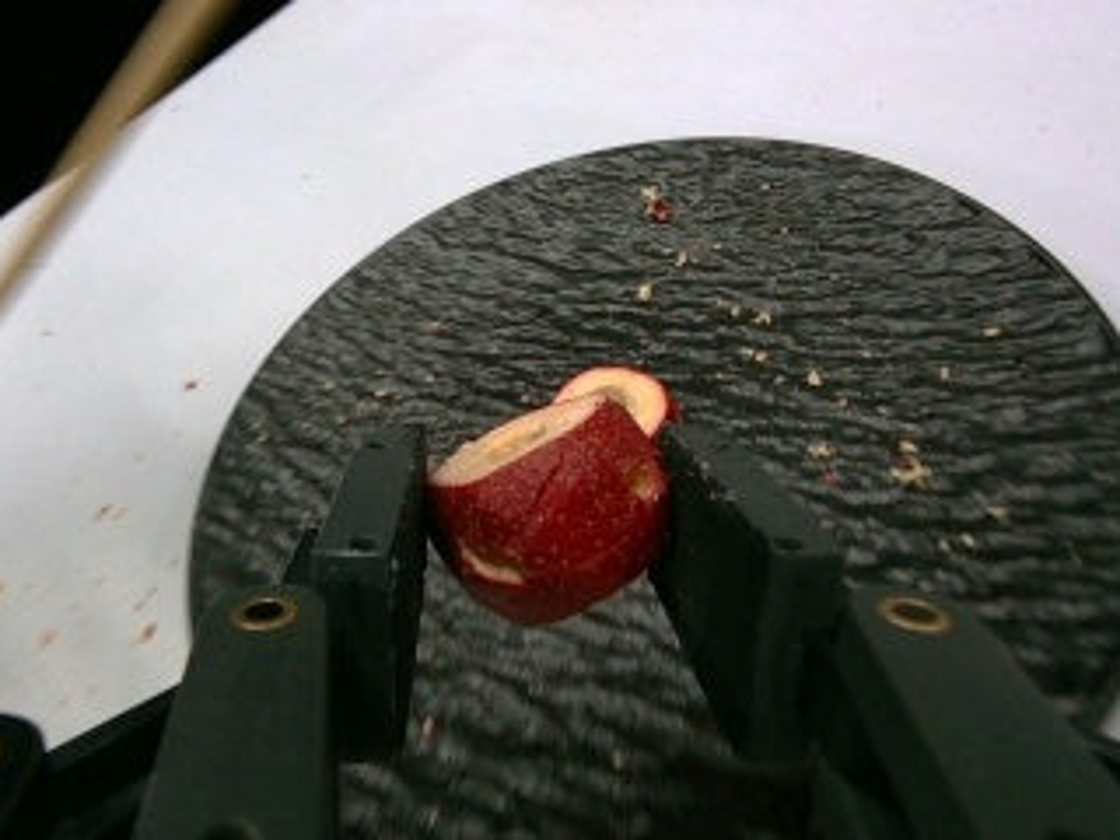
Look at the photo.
(1) What's the camera depth reading for the fruit seen at (547, 495)? Give it in millimeters. A rough figure will do. Don't use digits.
Solution: eighty-seven millimetres
(2) How wide is the fruit seen at (547, 495), so I know how far to open the claw? Give it in millimeters. A rough figure will do. Don't use digits.
Solution: twenty-nine millimetres
(3) Need depth of the black plate from the camera. Give it in millimeters. A rough figure will do. Don't use digits.
Solution: one hundred eighty-eight millimetres
